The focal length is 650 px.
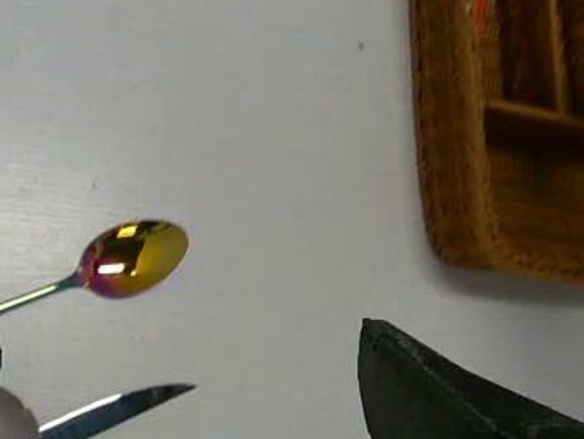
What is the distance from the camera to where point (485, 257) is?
48.8 cm

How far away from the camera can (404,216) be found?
0.526m

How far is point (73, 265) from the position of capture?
38.1cm

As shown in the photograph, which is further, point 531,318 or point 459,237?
point 531,318

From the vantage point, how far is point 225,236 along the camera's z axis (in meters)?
0.440

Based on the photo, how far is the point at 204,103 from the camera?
0.451 meters

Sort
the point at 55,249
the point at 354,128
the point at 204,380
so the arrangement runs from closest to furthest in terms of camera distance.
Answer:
the point at 55,249
the point at 204,380
the point at 354,128

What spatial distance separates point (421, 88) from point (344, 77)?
6.9cm

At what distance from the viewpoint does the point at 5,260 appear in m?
0.361

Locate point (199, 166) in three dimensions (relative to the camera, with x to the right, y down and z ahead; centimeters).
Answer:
(-6.3, -3.6, 44.0)

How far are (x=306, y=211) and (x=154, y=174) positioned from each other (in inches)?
4.62

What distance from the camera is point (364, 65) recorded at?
0.534m

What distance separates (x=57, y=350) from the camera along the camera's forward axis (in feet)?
1.202

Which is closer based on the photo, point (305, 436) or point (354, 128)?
point (305, 436)

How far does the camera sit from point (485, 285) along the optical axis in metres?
0.556

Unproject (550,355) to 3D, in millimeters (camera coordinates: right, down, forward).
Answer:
(217, 116, 579)

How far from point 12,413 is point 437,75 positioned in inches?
15.63

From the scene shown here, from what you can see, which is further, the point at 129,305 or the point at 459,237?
the point at 459,237

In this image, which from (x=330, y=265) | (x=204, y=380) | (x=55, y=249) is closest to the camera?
(x=55, y=249)

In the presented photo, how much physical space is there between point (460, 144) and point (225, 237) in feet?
0.631

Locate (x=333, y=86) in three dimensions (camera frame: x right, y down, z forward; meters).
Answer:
(0.030, -0.101, 0.513)

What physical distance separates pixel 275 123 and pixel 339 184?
6.7 cm

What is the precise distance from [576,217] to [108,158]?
430mm
